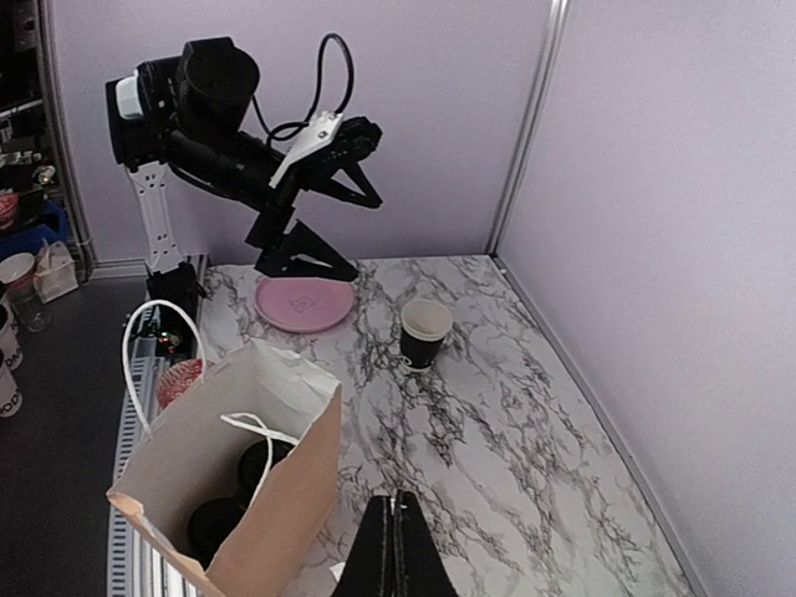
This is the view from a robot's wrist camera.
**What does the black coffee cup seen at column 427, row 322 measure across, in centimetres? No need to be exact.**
7 centimeters

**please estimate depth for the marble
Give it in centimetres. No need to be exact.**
57 centimeters

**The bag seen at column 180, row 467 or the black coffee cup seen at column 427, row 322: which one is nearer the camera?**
The bag

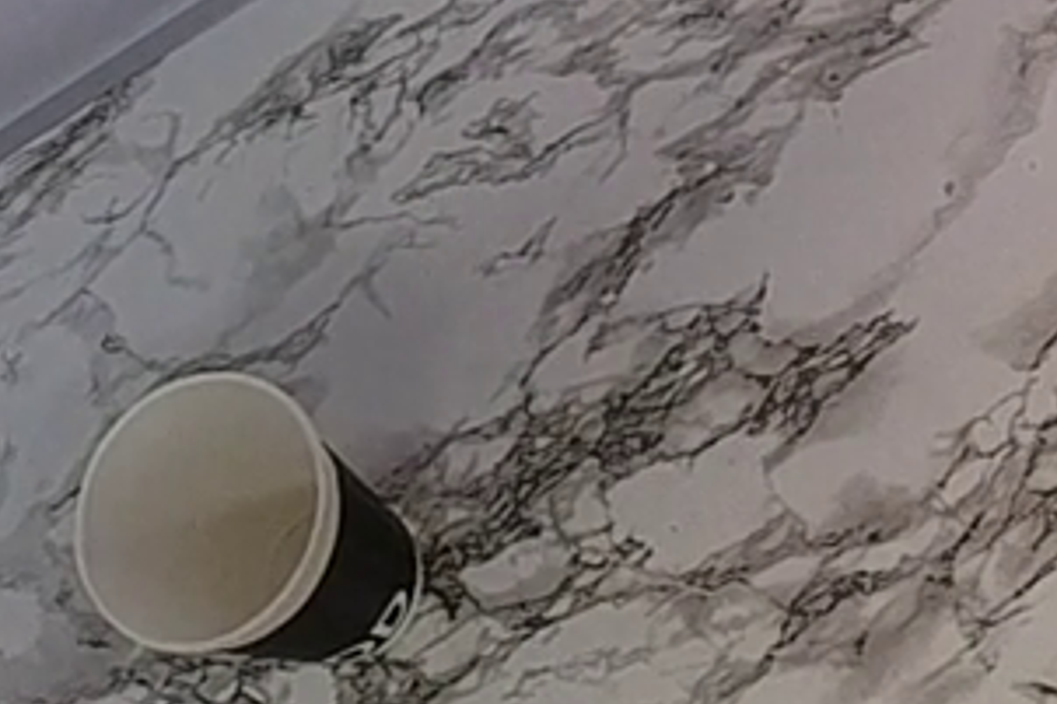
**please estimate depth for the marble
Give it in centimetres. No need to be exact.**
41 centimeters

